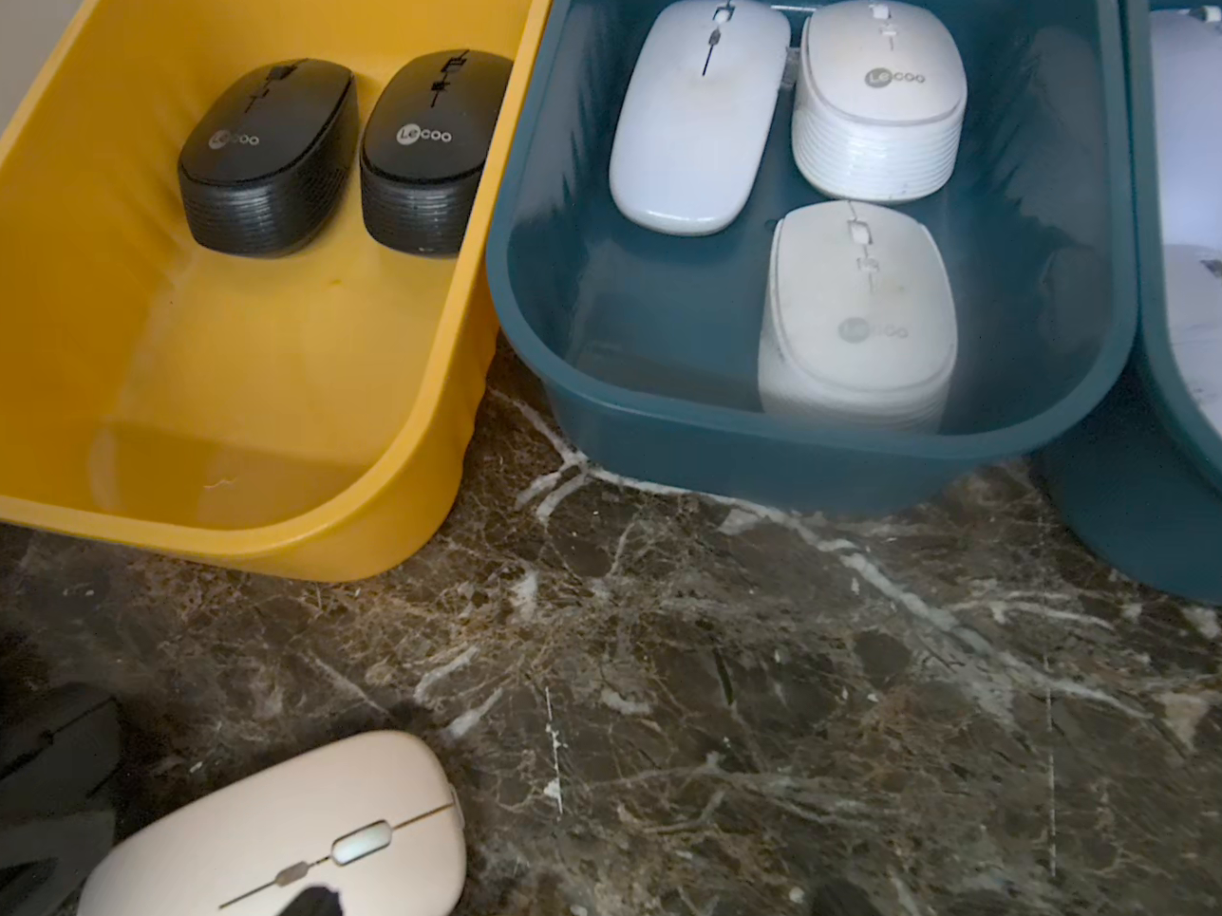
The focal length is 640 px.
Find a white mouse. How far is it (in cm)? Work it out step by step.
Position in the image: (703, 93)
Edges: (626, 96), (768, 131)
Size in the image = √((768 − 626)² + (131 − 96)²) = 146 px
Actual size ≈ 5.5 cm
Distance from the camera = focal length × actual size ÷ size in the image = 640 × 5.5 ÷ 146 = 24.1 cm
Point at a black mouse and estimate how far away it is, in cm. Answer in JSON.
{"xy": [437, 109], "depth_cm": 23.8}
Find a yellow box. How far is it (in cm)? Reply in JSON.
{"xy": [139, 389], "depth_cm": 24.5}
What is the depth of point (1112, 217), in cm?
16.3
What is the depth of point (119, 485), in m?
0.233
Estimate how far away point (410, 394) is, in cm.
23.6
